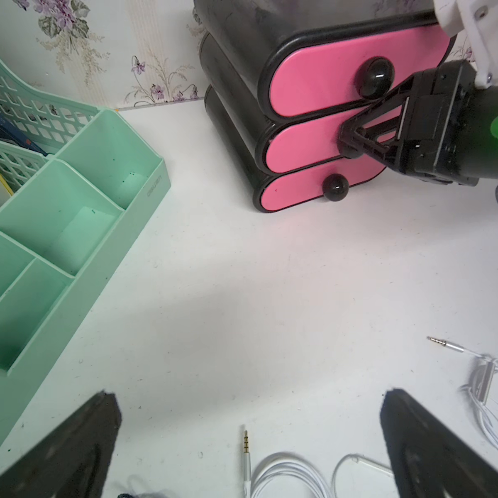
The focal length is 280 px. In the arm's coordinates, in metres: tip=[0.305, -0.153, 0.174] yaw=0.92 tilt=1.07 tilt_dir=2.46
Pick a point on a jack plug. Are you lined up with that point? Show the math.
Jack plug: at (246, 452)
Going straight down, the gripper lands at: (242, 431)
Offset right in the picture ~ 0.002 m
Offset up in the picture ~ -0.013 m
Picture right, in the arm's axes = (cos(yaw), sin(yaw)) = (cos(0.92), sin(0.92)) = (0.606, 0.796)
Picture up, in the arm's axes = (-sin(yaw), cos(yaw)) = (-0.796, 0.606)
Move = offset right * picture right + offset up * picture up = 0.002 * (0.606, 0.796) + (-0.013) * (-0.796, 0.606) = (0.012, -0.006) m
Goal = tip + move = (0.305, -0.153) + (0.012, -0.006) = (0.317, -0.159) m
Length of the move = sqrt(0.012**2 + (-0.006)**2) = 0.013 m
Lined up (within 0.02 m)? 0.013 < 0.02, so yes
